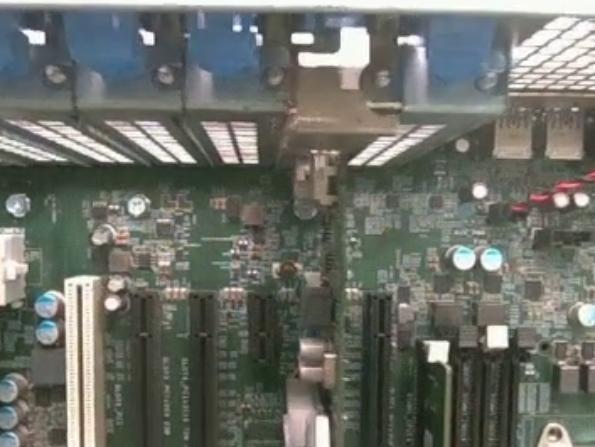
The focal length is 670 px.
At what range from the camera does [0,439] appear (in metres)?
0.22

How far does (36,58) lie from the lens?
12.5cm

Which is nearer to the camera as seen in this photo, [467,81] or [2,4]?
[2,4]

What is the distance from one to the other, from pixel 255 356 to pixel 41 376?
75mm

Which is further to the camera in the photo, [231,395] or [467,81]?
[231,395]

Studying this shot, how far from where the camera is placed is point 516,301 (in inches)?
9.46

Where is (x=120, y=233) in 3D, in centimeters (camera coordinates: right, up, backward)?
(-6.2, -0.4, -23.4)

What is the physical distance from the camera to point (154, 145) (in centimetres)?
18.1

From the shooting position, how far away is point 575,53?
0.17 meters

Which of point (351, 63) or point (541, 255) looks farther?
point (541, 255)

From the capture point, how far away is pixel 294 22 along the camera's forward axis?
126 millimetres

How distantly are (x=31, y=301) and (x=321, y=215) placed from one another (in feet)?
0.35

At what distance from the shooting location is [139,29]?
4.72 inches

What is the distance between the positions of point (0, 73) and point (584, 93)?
6.53 inches

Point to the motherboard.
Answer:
(214, 275)

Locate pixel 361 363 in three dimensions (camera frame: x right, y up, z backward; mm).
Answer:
(23, -50, -235)

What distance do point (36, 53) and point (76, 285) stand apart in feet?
0.37

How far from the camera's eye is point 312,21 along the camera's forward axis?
0.12 metres
